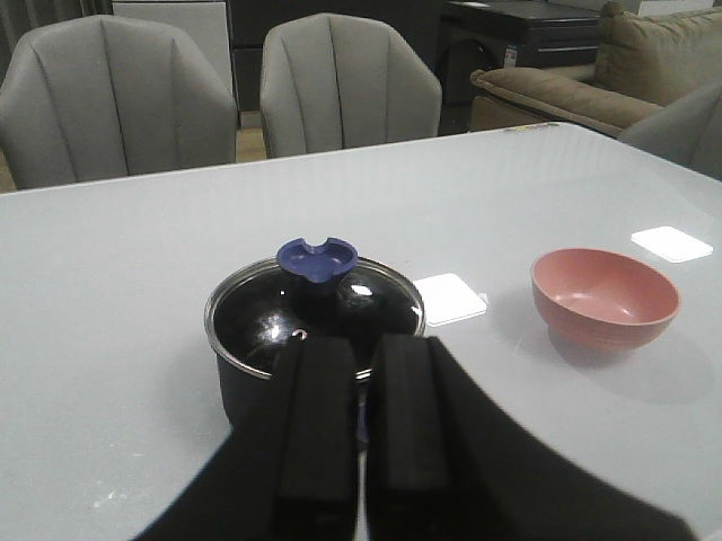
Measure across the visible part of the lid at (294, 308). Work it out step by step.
Real size ≈ 17.0 cm
Endpoints: (207, 307), (423, 310)
Size in pixels = √((423 − 207)² + (310 − 307)²) = 216 px
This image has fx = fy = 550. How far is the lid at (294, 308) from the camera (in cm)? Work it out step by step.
Distance = focal length × real size ÷ size in pixels = 550 × 17.0 ÷ 216 = 43.3 cm
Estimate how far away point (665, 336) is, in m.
0.556
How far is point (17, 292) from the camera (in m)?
0.592
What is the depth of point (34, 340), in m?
0.526
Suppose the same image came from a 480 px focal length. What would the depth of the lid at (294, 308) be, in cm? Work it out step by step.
Distance = focal length × real size ÷ size in pixels = 480 × 17.0 ÷ 216 = 37.8 cm
